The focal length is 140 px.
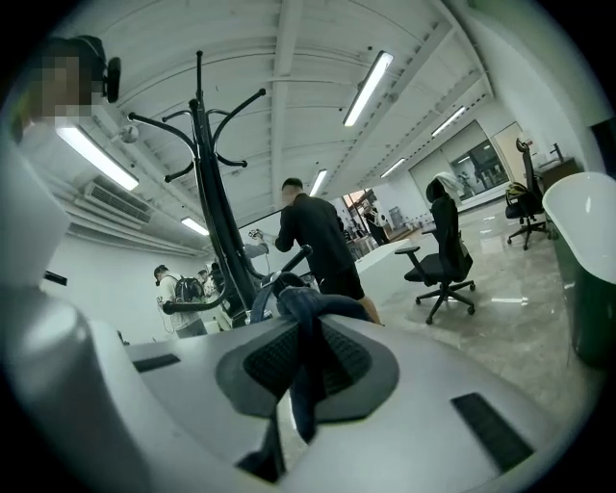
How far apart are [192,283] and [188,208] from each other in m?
2.029

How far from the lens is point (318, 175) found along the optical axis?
332.4 cm

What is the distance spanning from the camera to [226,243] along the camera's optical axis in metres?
0.254

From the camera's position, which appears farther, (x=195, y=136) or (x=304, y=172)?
(x=304, y=172)

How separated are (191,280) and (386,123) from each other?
474.4 cm

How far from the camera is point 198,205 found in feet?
8.542

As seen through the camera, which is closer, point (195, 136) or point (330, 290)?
point (195, 136)

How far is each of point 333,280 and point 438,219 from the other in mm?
933

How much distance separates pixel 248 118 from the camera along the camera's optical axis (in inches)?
61.07

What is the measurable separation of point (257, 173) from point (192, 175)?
1.297m

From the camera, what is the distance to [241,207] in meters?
3.880

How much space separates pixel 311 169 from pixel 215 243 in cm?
388.4

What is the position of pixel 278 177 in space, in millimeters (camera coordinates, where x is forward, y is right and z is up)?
(3173, -661, 1536)

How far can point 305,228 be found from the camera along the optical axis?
1.103 meters

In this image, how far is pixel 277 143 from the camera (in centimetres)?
210.6

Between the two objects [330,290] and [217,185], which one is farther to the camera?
[330,290]

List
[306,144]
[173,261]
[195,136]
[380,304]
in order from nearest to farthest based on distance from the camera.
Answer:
[195,136], [380,304], [306,144], [173,261]

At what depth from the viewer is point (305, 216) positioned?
1.098 meters

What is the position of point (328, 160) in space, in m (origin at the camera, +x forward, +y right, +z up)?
(3.437, 0.562, 2.160)

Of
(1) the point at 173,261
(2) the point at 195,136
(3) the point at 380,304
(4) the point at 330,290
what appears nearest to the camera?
(2) the point at 195,136

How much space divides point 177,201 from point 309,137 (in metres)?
2.893

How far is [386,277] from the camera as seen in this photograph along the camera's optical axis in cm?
193.7

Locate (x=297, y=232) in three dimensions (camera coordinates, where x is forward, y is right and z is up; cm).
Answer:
(114.6, -7.3, 8.8)
